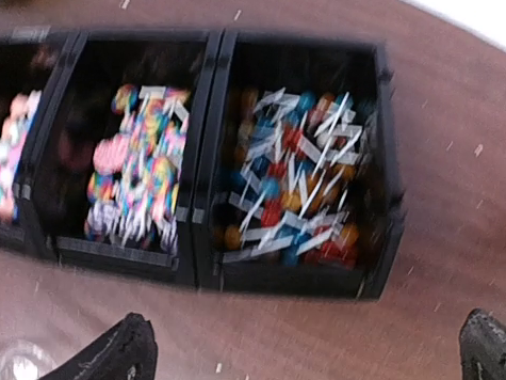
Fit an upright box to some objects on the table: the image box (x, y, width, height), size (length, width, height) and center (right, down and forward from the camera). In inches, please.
black plastic bin: [21, 30, 200, 256], [6.7, 4.7, 3.1], [-3.5, -0.9, 10.1] in
black plastic bin: [192, 32, 212, 267], [6.7, 4.7, 3.2], [1.2, -0.6, 9.8] in

